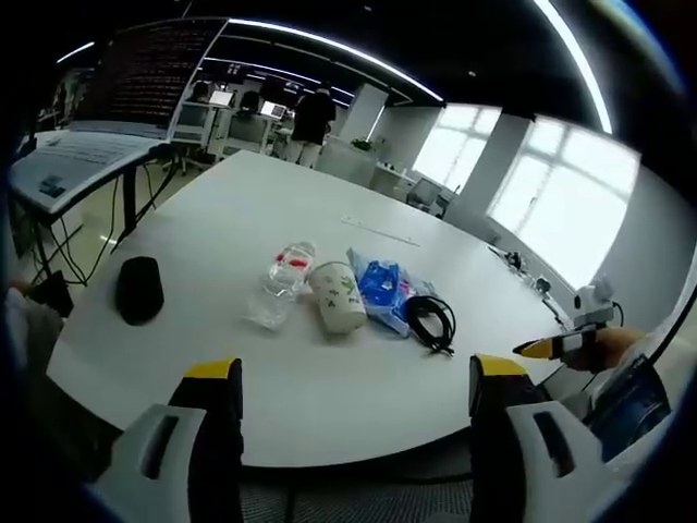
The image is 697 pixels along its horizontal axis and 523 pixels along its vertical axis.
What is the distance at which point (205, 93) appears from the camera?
180.1 centimetres

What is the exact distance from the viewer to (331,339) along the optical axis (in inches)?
11.18

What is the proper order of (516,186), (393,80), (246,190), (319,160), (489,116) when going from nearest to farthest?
1. (246,190)
2. (319,160)
3. (516,186)
4. (489,116)
5. (393,80)

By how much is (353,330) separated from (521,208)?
116.22 inches

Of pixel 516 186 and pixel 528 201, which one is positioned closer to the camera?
pixel 528 201

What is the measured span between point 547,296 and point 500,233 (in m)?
1.453

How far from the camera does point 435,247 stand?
33.00 inches

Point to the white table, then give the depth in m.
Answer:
(327, 392), 0.216 m

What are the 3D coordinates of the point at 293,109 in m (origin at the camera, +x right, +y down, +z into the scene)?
(-0.918, -2.203, 2.771)

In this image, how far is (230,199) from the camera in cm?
47.6

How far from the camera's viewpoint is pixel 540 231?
200.2 centimetres

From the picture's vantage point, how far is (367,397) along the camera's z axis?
0.230 meters

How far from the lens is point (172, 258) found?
0.259 meters

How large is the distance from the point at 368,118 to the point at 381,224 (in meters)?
5.792

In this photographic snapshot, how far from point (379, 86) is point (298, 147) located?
415.3 centimetres

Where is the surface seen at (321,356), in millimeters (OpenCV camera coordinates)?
(-41, 116, 255)

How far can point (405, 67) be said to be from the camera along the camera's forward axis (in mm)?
3322

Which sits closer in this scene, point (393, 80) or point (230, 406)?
point (230, 406)
